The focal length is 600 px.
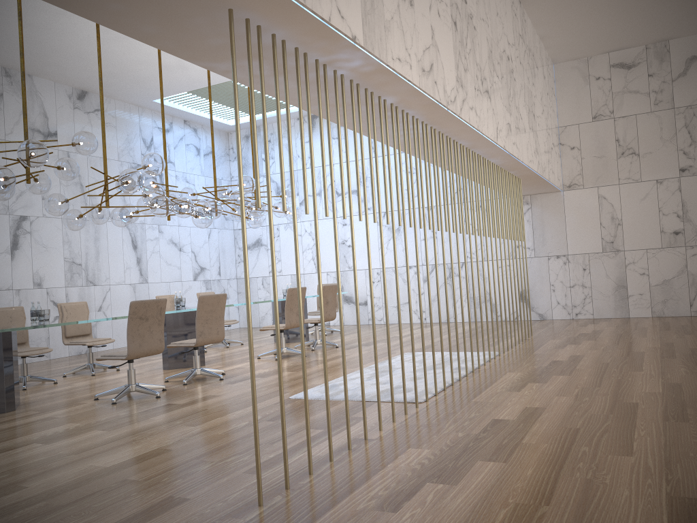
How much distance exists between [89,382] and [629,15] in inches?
383

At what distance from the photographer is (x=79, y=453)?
13.6 feet

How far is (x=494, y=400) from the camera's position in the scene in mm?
4961

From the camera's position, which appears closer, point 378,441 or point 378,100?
point 378,441

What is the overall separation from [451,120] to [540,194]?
6848 mm

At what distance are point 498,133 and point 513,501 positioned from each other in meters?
5.03

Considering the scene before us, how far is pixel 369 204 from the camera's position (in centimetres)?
1365

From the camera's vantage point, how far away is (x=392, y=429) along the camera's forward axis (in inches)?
167

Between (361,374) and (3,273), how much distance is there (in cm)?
823

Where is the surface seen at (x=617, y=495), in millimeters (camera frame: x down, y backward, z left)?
(1076, -2777, -1238)

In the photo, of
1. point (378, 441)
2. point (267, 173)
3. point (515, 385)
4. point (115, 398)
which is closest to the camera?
point (267, 173)

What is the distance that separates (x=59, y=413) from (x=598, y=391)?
4830 mm

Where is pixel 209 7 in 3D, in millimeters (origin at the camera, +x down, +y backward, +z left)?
(-1295, -3074, 709)

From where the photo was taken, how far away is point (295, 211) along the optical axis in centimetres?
340

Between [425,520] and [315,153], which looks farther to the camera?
[315,153]

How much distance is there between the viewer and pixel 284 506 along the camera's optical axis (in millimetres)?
2911

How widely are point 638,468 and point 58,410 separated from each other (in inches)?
199

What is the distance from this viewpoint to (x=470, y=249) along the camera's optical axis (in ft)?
21.7

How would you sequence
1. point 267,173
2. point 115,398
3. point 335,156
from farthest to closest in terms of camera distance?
point 335,156 > point 115,398 > point 267,173

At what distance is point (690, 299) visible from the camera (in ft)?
35.4

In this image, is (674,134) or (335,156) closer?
(674,134)

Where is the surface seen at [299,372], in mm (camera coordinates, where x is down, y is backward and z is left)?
(1318, -7193, 588)

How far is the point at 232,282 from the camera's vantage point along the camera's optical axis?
49.8 ft
